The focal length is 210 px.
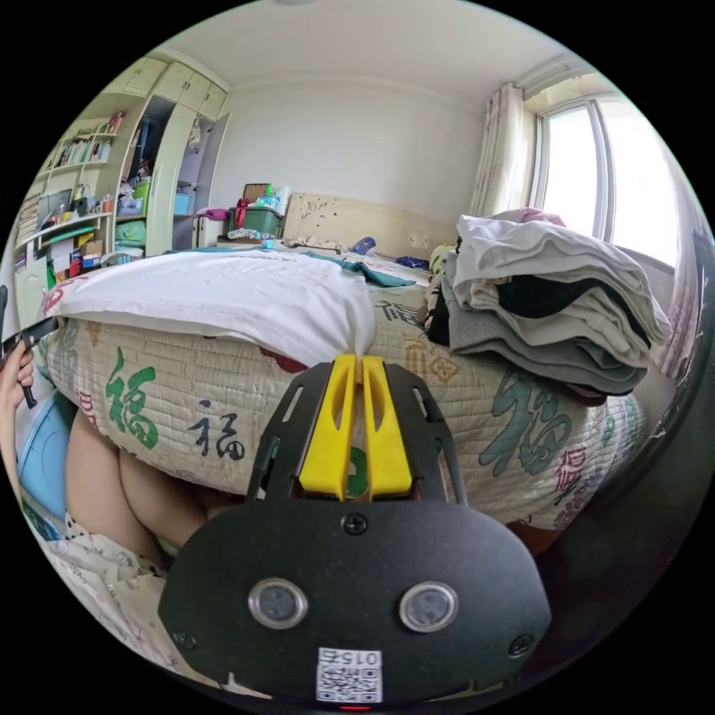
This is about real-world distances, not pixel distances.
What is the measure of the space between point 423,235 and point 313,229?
5.174 ft

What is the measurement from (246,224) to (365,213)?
1.65m

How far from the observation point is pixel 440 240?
2642 millimetres

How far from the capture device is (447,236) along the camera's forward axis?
2627 millimetres

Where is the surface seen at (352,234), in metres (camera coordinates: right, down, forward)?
(-0.076, -1.772, 2.636)

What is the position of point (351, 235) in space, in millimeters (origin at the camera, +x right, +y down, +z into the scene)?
(-86, -1761, 2639)

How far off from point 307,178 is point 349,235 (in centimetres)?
114.4

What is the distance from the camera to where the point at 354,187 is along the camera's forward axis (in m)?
2.38

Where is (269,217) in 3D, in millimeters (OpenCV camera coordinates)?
(-1204, -1957, 2324)

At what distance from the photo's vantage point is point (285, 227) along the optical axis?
2.58 m

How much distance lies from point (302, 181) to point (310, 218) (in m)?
0.65

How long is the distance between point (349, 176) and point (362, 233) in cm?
92.5

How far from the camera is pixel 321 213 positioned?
2526mm

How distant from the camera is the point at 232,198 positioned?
2.36 metres

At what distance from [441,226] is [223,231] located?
3.22 meters

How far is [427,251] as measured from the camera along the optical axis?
2702 mm

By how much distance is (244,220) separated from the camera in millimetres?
2209

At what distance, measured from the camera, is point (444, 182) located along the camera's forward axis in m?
2.24
